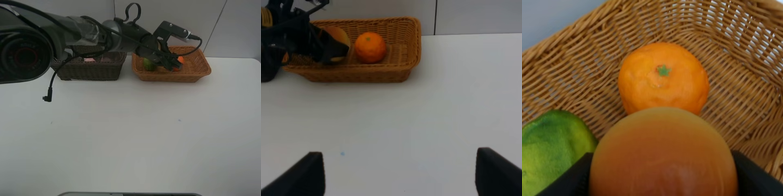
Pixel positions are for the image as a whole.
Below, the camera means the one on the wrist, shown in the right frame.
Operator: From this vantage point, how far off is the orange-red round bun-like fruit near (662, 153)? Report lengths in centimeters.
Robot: Roughly 8.5 centimeters
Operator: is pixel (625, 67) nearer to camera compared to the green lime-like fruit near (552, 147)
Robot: No
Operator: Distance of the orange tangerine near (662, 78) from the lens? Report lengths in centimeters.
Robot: Roughly 21.2 centimeters
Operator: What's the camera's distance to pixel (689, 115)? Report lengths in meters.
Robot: Roughly 0.104 meters
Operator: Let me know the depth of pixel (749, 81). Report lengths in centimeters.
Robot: Roughly 26.8 centimeters
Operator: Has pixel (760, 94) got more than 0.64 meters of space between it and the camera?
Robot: No
